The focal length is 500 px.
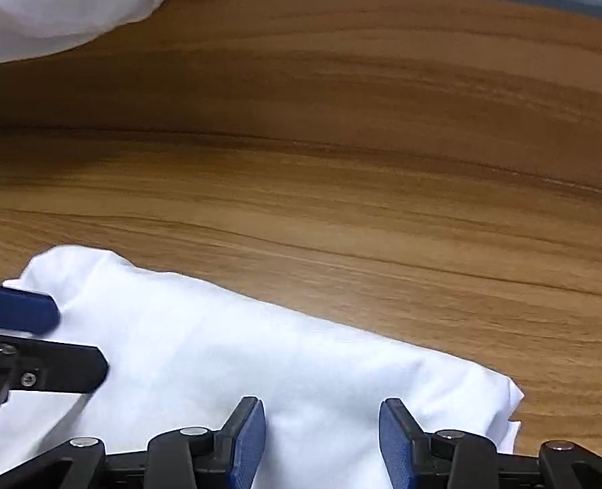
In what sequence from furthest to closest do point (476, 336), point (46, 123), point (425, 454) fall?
1. point (46, 123)
2. point (476, 336)
3. point (425, 454)

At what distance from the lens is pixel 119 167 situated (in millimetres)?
377

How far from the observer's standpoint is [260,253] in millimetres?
298

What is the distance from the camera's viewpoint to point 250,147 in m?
0.368

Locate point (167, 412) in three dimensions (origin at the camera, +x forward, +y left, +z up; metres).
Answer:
(0.166, 0.047, -0.057)

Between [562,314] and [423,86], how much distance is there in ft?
0.512

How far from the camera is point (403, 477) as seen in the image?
10.1cm

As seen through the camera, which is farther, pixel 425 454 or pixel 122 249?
pixel 122 249

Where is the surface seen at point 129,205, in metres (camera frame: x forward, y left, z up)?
(0.343, 0.120, 0.029)

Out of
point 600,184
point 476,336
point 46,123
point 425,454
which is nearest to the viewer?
point 425,454

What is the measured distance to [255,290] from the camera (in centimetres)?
27.9

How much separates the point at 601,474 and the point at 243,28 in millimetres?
313

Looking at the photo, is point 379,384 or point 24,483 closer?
point 24,483

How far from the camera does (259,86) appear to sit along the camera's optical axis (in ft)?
1.116

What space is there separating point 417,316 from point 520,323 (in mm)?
55

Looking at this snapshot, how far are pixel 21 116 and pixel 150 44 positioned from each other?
0.669 ft

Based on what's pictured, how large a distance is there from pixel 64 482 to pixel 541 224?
29.0 centimetres

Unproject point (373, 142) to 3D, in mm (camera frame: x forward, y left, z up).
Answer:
(339, -49, 70)

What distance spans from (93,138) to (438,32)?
0.300 m

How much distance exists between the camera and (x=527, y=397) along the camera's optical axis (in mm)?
216

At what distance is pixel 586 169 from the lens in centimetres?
29.2

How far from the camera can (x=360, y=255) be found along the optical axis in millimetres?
288
